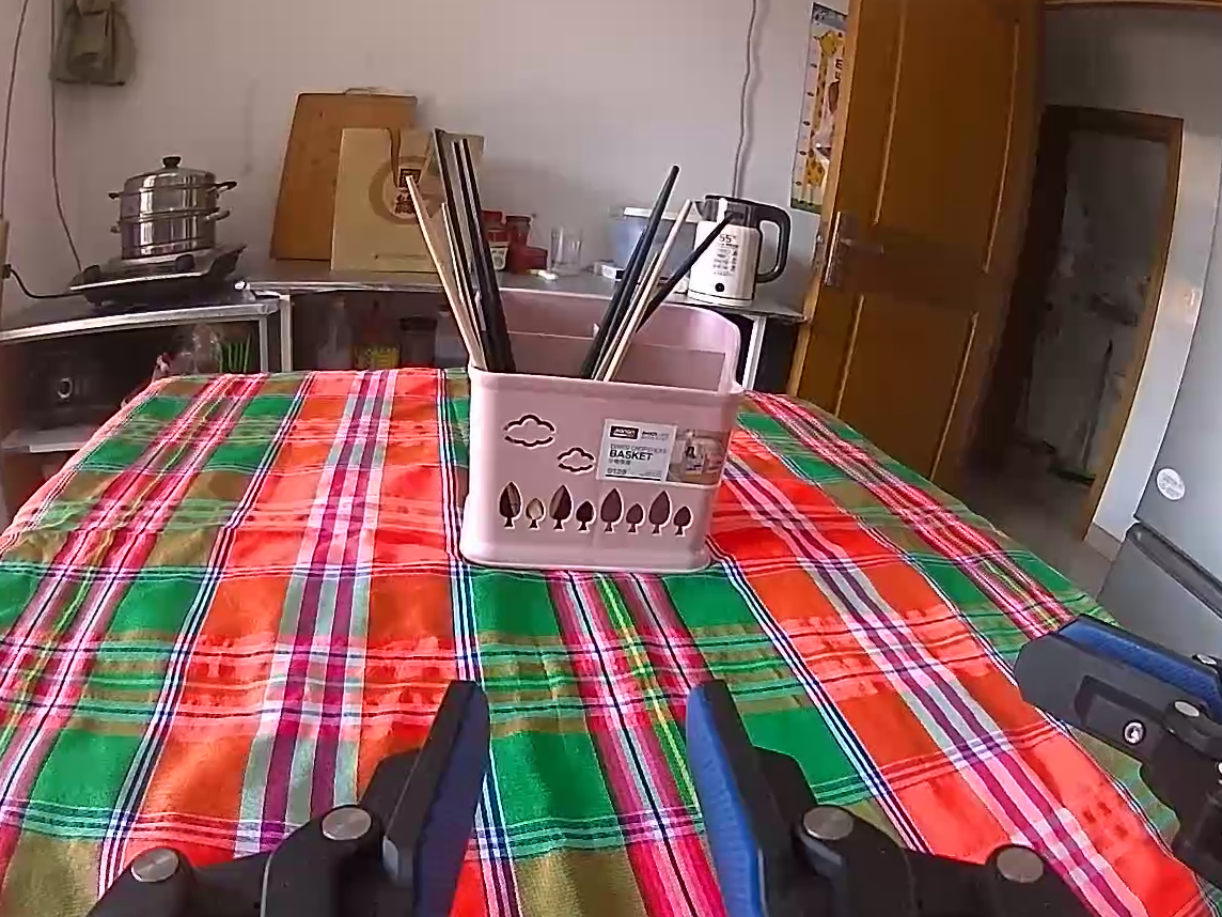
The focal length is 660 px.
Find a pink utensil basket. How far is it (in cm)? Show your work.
Location: (585, 477)
Endpoints: (470, 427), (728, 442)
Size in the image = √((728 - 470)² + (442 - 427)²) = 258 px
Real size ≈ 13.8 cm
Depth = focal length × real size / size in the image = 660 × 13.8 / 258 = 35.3 cm
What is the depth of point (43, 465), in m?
1.097
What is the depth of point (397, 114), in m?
1.316
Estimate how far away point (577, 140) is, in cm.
148.6
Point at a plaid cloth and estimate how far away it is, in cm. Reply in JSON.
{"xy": [235, 607], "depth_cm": 29.2}
